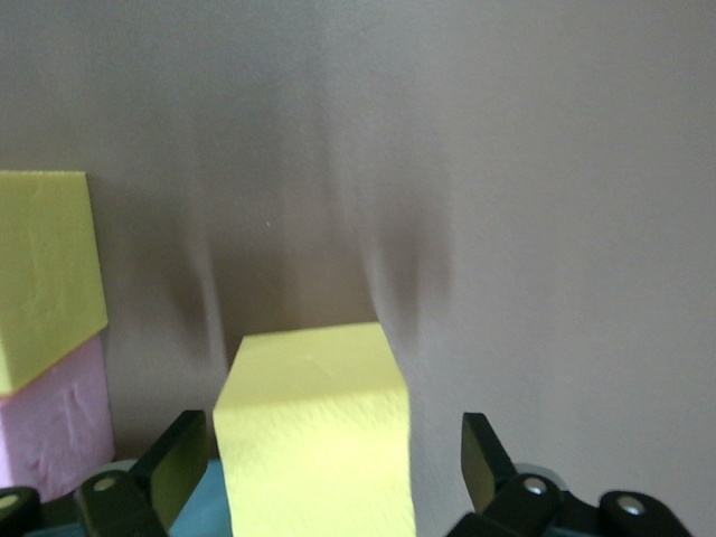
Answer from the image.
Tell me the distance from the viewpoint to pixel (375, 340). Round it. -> 17 centimeters.
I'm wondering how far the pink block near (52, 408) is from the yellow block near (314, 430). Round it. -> 10 centimeters.
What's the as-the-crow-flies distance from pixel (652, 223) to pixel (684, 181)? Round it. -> 2 centimeters.
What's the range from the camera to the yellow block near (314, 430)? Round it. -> 13 centimeters.
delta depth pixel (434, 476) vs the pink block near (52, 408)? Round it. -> 6 centimeters.
